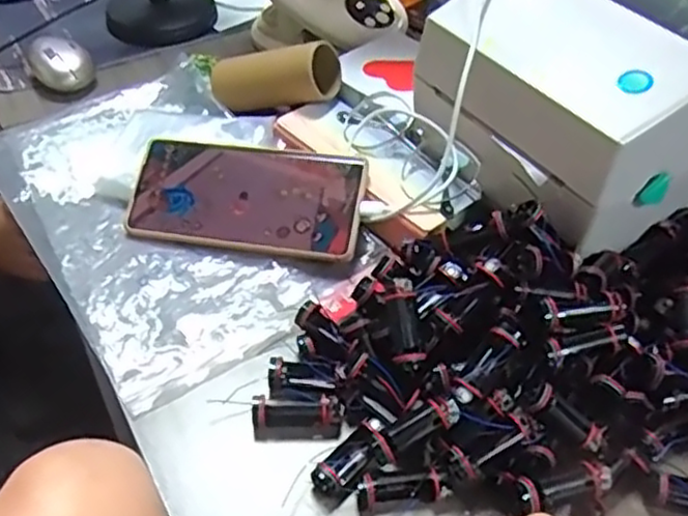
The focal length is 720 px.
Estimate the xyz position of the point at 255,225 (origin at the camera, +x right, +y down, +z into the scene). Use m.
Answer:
(-0.060, -0.022, 0.484)

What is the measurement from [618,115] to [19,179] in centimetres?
41.7

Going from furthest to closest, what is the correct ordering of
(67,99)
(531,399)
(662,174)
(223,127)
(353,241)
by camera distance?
(67,99)
(223,127)
(353,241)
(662,174)
(531,399)

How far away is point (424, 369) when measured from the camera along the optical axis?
0.40 m

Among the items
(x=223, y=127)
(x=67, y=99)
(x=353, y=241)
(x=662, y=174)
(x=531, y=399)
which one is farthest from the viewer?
(x=67, y=99)

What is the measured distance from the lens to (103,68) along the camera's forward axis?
640 millimetres

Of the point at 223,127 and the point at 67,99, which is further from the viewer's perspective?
the point at 67,99

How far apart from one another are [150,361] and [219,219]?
0.11 metres

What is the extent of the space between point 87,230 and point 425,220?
238 mm

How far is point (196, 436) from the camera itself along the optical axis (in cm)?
39.4

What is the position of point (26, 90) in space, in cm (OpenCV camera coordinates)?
(-28.1, -14.8, 62.0)

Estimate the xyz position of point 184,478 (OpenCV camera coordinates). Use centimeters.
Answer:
(-8.5, 11.8, 37.8)

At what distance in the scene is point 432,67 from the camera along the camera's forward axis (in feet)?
1.60

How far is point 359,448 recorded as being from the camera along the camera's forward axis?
0.39 metres

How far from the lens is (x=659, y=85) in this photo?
405mm

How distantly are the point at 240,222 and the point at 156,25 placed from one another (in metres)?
0.29

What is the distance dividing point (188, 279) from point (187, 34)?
319 mm

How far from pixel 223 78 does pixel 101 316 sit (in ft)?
0.77

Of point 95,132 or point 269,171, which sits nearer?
point 269,171

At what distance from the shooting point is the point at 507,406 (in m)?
0.38

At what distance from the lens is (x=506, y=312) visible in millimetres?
403

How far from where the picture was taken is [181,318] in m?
0.45
